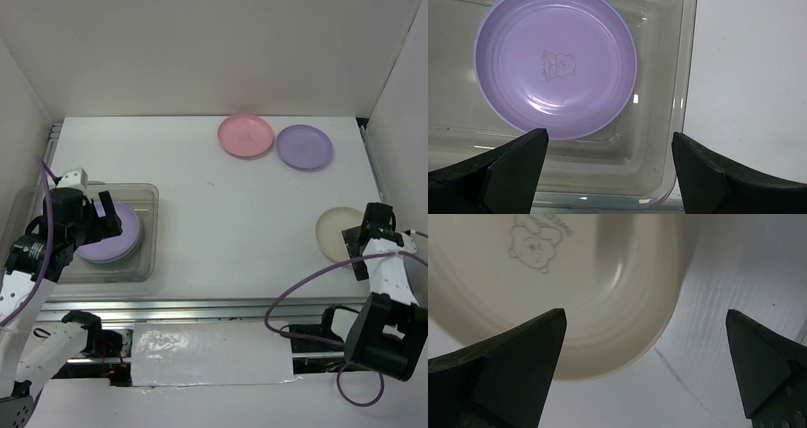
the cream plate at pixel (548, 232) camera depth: 18.1 cm
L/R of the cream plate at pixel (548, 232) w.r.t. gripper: left
